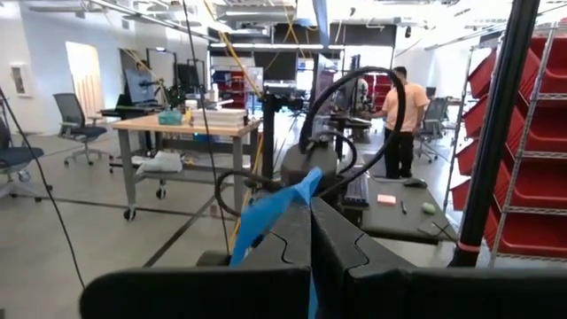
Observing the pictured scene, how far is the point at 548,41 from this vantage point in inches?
59.95

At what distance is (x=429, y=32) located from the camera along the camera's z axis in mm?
5212

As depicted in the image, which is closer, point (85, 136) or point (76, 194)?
point (76, 194)

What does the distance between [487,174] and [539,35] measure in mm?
1567

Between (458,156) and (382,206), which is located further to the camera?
(458,156)

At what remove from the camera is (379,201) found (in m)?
1.307

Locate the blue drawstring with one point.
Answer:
(269, 217)

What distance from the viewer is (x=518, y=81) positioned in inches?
22.60

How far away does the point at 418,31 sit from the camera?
17.264 feet

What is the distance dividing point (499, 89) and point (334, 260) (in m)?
0.694

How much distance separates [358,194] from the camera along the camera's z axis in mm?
1148

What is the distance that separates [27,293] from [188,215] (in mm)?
1374

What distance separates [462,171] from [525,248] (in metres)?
0.823

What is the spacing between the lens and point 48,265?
2.226 m

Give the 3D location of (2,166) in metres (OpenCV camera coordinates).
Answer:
(-2.941, 0.040, 2.950)

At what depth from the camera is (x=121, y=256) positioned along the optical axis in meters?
2.373

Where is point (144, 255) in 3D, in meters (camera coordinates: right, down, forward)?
(-1.183, 0.784, 2.394)

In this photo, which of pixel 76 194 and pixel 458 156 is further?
pixel 76 194
